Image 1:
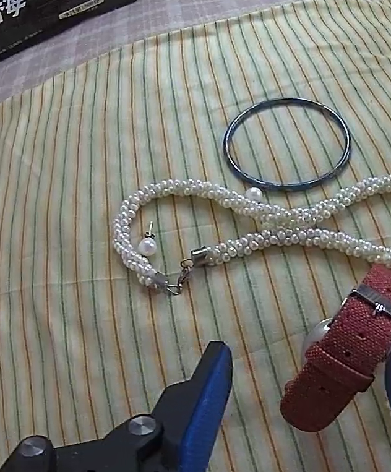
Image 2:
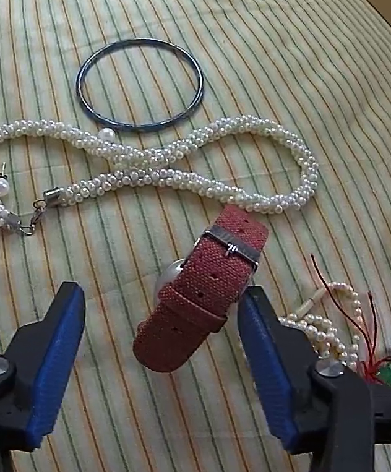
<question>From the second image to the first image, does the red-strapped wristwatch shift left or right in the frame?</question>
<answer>right</answer>
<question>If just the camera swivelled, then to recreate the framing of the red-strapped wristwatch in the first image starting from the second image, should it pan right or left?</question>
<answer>left</answer>
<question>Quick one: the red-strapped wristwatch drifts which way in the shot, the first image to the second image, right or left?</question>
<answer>left</answer>
